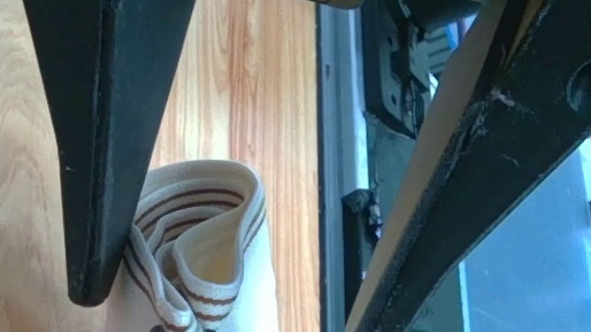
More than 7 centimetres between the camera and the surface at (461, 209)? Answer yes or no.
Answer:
yes
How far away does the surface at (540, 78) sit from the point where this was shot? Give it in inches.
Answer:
4.2 inches
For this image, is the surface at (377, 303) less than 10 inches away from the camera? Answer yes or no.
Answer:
yes
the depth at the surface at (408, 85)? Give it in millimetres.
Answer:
462 millimetres
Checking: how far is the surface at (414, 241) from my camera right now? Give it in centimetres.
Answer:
12.9 centimetres
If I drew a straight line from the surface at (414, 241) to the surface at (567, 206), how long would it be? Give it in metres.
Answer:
0.698 metres
